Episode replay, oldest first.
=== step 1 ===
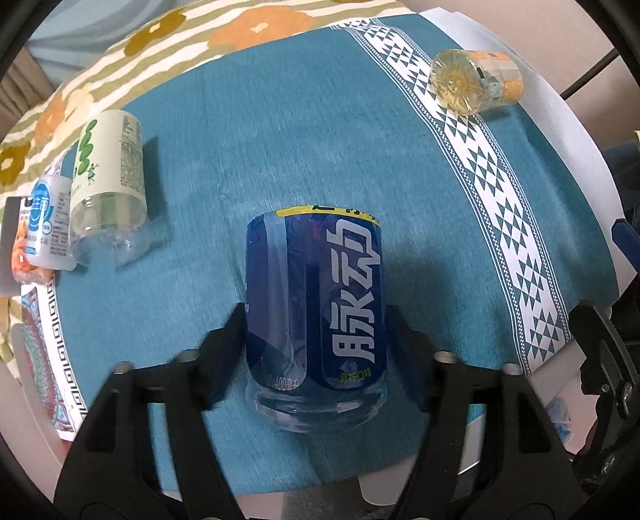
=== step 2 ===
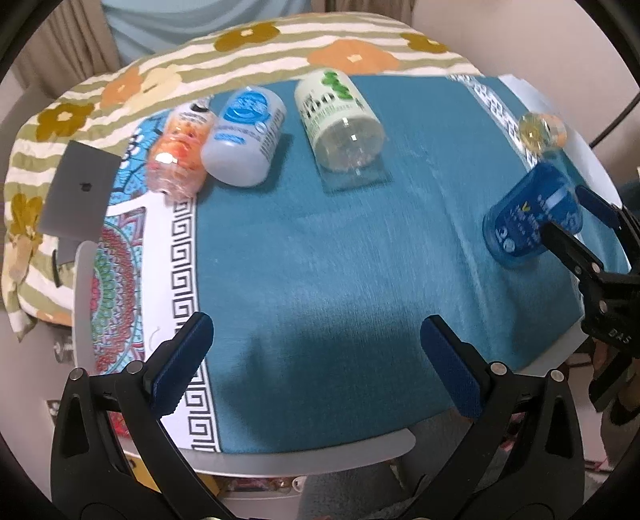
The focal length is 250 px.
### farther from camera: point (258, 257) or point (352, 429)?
point (258, 257)

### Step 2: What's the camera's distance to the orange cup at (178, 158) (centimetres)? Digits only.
17

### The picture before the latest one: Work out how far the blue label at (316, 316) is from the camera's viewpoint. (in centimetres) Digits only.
8

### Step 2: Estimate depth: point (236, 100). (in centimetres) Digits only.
17

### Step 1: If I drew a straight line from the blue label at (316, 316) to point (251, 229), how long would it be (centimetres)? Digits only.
4

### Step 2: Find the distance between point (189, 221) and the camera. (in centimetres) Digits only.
21

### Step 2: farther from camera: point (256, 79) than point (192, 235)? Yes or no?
yes

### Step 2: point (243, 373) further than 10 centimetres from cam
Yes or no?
yes

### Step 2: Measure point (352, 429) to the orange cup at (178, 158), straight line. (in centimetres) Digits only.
25

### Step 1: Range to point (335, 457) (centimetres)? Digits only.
11

